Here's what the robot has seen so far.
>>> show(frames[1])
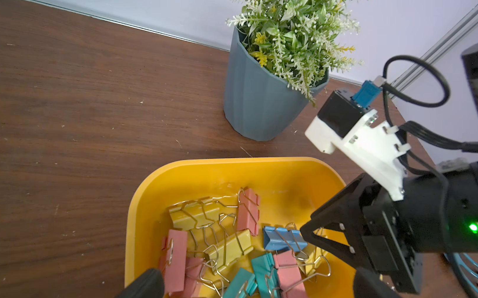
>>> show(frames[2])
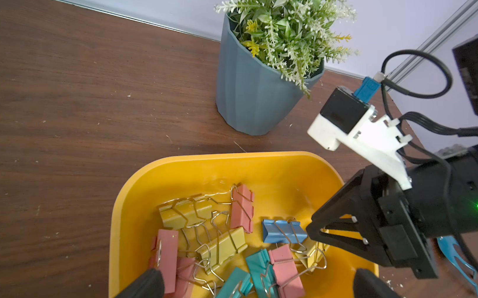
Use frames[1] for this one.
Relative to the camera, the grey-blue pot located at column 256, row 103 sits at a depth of 0.26 metres.
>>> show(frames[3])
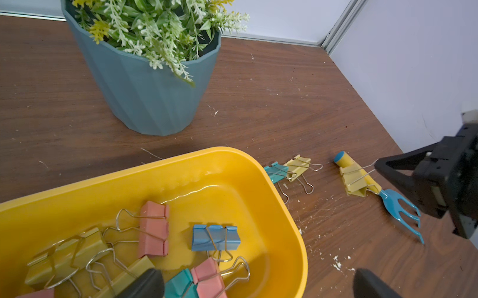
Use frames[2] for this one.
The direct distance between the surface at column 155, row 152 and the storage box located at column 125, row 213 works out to 0.10 metres.
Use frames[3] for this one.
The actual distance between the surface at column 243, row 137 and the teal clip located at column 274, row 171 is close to 0.07 metres.
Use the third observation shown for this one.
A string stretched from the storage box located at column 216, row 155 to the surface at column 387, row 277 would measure 0.31 metres.
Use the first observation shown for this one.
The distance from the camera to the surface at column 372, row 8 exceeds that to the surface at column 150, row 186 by 0.24 metres.
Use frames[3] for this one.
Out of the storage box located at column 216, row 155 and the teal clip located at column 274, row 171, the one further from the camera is the teal clip.
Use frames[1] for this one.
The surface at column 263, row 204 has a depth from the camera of 0.27 metres.
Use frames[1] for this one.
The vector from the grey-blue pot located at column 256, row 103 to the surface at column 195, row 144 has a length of 0.10 metres.
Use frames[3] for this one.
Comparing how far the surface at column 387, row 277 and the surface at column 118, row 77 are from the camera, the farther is the surface at column 387, row 277.
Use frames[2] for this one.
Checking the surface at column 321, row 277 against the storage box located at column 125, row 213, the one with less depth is the storage box located at column 125, row 213.
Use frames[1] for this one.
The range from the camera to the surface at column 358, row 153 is 0.15 metres.
